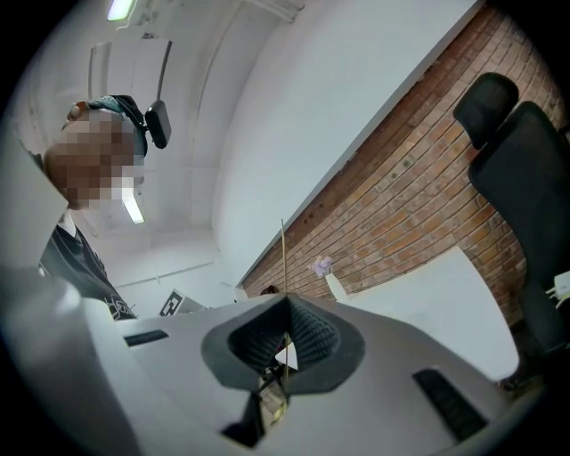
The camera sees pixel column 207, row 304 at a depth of 2.16 m.
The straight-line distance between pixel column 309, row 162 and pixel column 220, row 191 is 1.89 m.
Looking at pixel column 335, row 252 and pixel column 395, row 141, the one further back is pixel column 335, row 252.
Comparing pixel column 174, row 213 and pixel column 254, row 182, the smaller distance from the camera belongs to pixel column 254, row 182.
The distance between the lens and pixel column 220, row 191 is 2.14 m.
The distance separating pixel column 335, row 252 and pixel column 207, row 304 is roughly 2.56 m.
